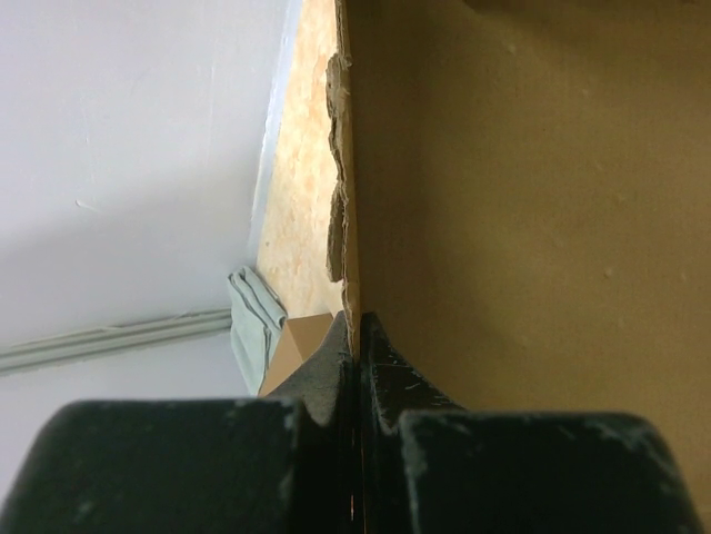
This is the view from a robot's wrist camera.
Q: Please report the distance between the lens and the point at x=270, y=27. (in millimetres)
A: Approximately 550 millimetres.
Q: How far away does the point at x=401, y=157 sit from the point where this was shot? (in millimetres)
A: That's 167 millimetres.
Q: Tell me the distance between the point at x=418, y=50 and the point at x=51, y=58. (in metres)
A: approx 0.487 metres
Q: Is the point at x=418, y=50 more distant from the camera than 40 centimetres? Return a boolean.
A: False
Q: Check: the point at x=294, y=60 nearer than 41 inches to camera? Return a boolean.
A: True
